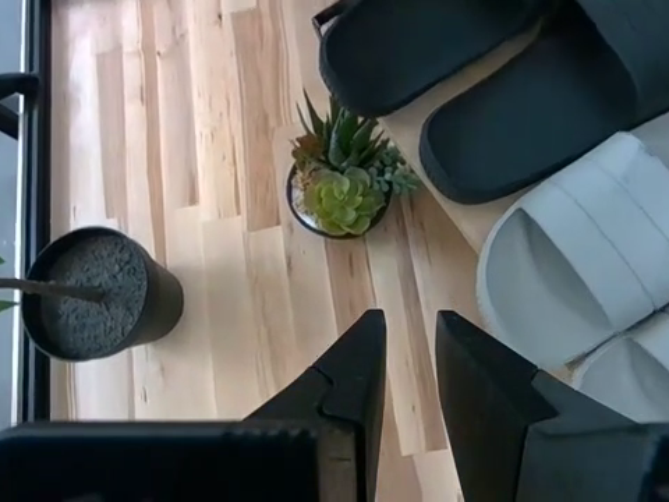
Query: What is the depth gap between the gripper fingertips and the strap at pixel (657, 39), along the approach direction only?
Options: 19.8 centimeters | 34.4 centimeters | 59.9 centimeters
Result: 19.8 centimeters
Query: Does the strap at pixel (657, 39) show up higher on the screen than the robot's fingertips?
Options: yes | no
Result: yes
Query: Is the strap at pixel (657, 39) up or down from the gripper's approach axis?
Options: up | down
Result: up
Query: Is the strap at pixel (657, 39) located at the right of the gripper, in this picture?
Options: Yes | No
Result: Yes
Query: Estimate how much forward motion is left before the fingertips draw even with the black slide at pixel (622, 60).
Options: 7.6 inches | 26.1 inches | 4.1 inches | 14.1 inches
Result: 7.6 inches
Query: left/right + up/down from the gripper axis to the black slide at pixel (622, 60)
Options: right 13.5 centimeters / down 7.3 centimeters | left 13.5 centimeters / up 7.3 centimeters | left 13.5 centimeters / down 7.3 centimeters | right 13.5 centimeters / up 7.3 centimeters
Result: right 13.5 centimeters / up 7.3 centimeters
